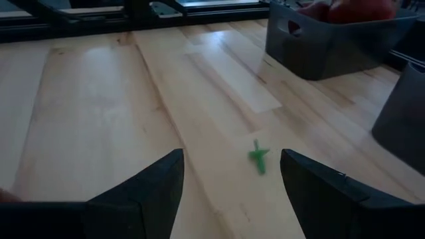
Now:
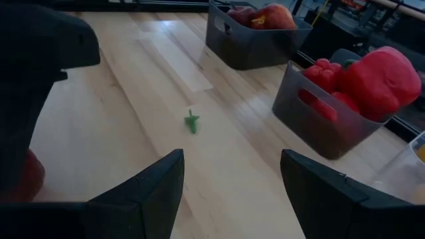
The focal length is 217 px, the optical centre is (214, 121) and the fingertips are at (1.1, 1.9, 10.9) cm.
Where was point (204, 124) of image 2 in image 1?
[274, 158]
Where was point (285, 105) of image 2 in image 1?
[398, 129]
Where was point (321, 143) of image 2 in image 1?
out of view
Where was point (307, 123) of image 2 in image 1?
out of view
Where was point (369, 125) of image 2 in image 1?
out of view
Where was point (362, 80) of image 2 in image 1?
out of view
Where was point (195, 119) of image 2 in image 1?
[263, 153]
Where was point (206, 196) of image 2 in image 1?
out of view
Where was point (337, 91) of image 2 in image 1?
out of view
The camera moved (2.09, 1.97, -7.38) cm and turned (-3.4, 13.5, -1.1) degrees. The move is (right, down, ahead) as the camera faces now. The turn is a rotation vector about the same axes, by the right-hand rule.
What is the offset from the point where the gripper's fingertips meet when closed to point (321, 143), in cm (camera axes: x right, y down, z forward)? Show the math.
Same point in image 1: out of view, so can't triangulate
Depth by eye ≈ 28.6 cm
Right of the camera = (x - centre x) · depth / focal length = (321 - 214) · 28.6 / 217 = 14.1 cm
Down from the camera = (y - centre y) · depth / focal length = (143 - 121) · 28.6 / 217 = 2.9 cm
Offset = (right, down, depth) - fingertips = (14.1, 2.9, 28.6) - (1.1, 1.9, 10.9) = (13.0, 1.0, 17.7) cm
Would the fingertips close on that exact spot? no
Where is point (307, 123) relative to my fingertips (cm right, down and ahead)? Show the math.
Same point in image 1: out of view, so can't triangulate
Depth by eye ≈ 29.1 cm
Right of the camera = (x - centre x) · depth / focal length = (307 - 214) · 29.1 / 217 = 12.5 cm
Down from the camera = (y - centre y) · depth / focal length = (123 - 121) · 29.1 / 217 = 0.3 cm
Offset = (right, down, depth) - fingertips = (12.5, 0.3, 29.1) - (1.1, 1.9, 10.9) = (11.4, -1.6, 18.2) cm
Would the fingertips close on that exact spot? no
